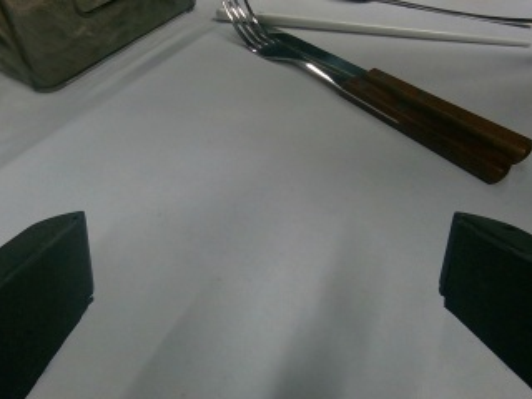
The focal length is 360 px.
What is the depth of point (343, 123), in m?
0.209
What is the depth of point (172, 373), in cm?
12.1
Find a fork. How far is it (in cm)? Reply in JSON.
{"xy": [449, 128], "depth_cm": 19.5}
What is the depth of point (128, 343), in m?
0.126
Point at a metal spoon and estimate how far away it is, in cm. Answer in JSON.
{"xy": [522, 22], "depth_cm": 31.1}
